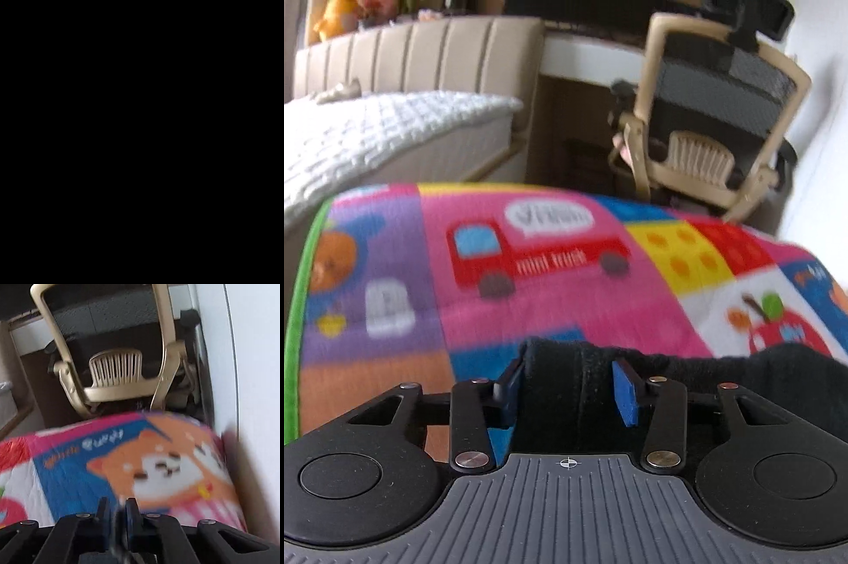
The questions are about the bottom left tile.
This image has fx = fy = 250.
From the viewpoint of this photo, the spot at pixel x=18, y=470 is 320 millimetres away.
Between the spot at pixel x=168, y=471 and the spot at pixel x=144, y=542, the one that comes first in depth is the spot at pixel x=144, y=542.
In this image, the depth of the spot at pixel x=205, y=478 is roughly 283 millimetres.
Weighing the spot at pixel x=30, y=298 against the spot at pixel x=248, y=292 for camera distance, the nearer is the spot at pixel x=248, y=292.
